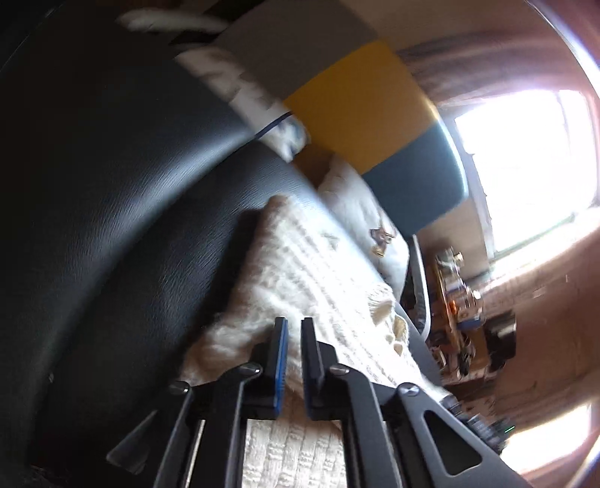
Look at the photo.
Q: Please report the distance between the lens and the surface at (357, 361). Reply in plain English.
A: About 6.4 inches from the camera.
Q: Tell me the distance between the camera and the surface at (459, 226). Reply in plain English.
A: That's 49.8 inches.
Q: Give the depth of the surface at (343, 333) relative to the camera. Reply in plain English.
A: About 6.6 inches.
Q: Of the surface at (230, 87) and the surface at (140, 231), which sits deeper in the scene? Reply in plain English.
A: The surface at (230, 87) is further away.
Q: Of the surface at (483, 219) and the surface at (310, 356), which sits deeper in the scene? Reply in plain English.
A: The surface at (483, 219) lies farther out.
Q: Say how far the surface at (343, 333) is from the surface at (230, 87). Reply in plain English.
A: The distance is about 25.8 inches.
